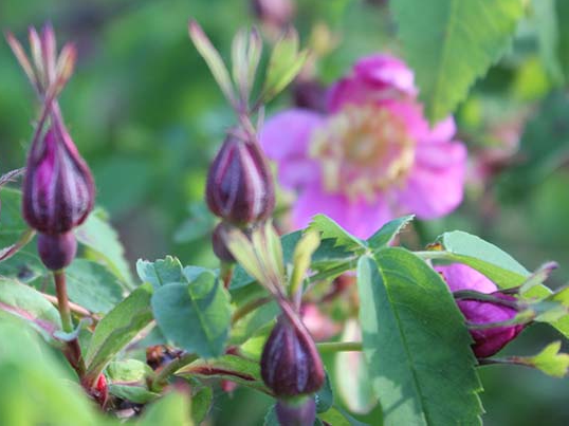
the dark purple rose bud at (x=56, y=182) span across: 1.0 cm.
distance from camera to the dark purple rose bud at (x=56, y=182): 22.9 cm.
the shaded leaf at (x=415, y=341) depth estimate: 24.2 cm.
